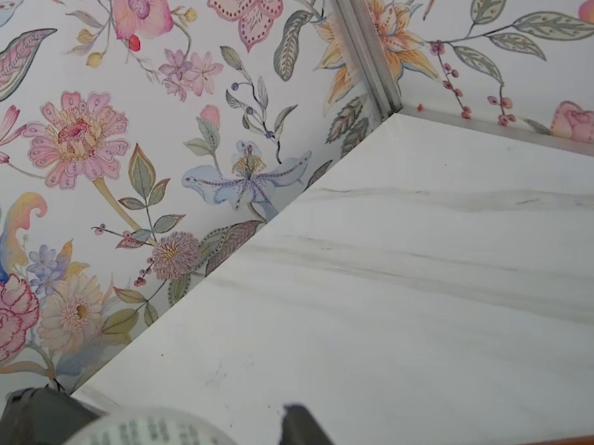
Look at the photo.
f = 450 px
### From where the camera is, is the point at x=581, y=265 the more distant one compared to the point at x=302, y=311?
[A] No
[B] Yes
A

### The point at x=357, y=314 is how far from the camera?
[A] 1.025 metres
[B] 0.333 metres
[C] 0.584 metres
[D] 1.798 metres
C

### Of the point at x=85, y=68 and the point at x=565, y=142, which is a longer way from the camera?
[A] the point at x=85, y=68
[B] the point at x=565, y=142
B

